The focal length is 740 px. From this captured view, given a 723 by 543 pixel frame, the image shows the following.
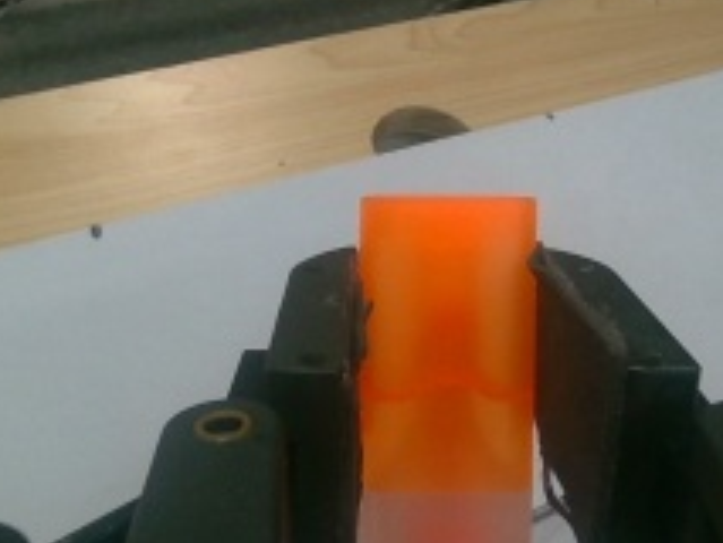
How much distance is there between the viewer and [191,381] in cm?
23.9

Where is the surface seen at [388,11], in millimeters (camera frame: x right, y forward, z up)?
(56, 1531, 531)

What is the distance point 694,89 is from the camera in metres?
0.358

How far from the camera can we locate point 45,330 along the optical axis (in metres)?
0.244

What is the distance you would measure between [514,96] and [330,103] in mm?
93

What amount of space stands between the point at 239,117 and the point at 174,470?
29.0 centimetres

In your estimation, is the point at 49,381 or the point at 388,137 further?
the point at 388,137

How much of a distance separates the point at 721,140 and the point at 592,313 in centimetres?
29.5

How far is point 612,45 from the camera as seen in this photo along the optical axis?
0.404 meters

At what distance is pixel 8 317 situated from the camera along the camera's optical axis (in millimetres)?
246

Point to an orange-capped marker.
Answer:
(449, 317)

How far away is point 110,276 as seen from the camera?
260 millimetres

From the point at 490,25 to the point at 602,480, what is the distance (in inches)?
14.26

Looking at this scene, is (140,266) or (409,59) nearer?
(140,266)

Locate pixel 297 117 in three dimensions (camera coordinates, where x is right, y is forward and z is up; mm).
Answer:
(-30, 346, 71)

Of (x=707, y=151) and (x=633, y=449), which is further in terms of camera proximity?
(x=707, y=151)

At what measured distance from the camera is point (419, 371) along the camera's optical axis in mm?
99

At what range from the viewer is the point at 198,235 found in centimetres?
27.4
